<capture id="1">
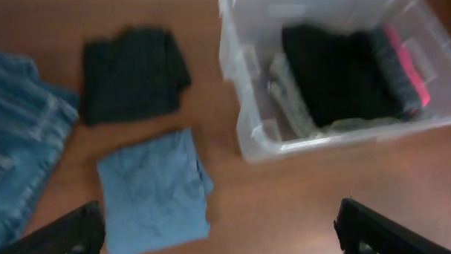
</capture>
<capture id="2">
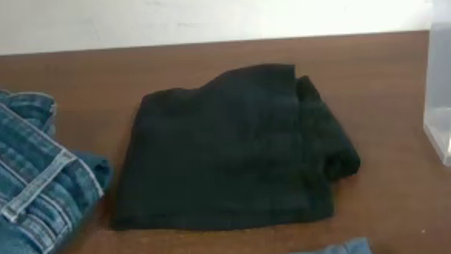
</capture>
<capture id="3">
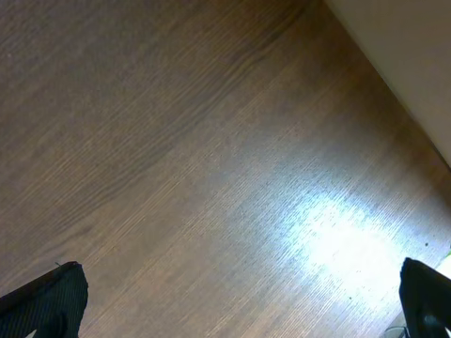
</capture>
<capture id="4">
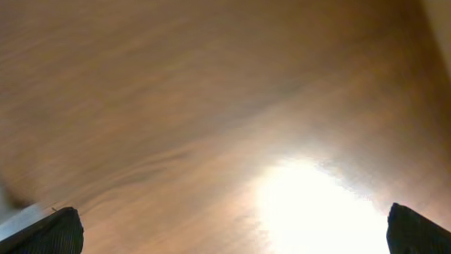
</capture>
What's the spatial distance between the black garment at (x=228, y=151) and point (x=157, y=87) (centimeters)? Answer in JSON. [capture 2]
{"answer_cm": 16.3}

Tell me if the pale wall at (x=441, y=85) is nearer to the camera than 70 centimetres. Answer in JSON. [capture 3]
{"answer": true}

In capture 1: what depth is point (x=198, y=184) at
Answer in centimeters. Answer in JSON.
{"answer_cm": 35.2}

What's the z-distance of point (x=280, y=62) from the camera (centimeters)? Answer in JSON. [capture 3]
{"answer_cm": 36.0}

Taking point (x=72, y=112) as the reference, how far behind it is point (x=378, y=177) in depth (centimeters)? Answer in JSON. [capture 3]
{"answer_cm": 8.6}

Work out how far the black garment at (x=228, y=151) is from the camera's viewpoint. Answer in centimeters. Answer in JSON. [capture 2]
{"answer_cm": 39.9}

